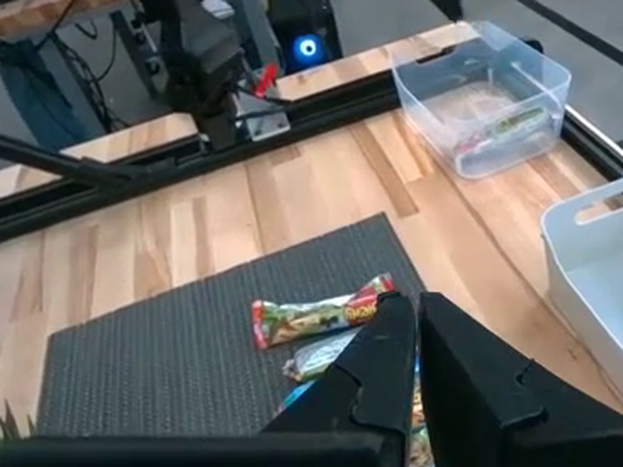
- Can you estimate how far the spot at (591, 258) is from the spot at (547, 462)? Answer in centimetres.
- It's about 45.9 centimeters.
- What's the depth of the spot at (503, 275) in this frame? Answer in centimetres.
- I'd estimate 48.0 centimeters.
- distance from camera to the spot at (265, 275)? Answer in centimetres.
- 56.0 centimeters from the camera.
- Of the spot at (591, 258) and the spot at (547, 11), which lies nearer to the camera?
- The spot at (591, 258), I think.
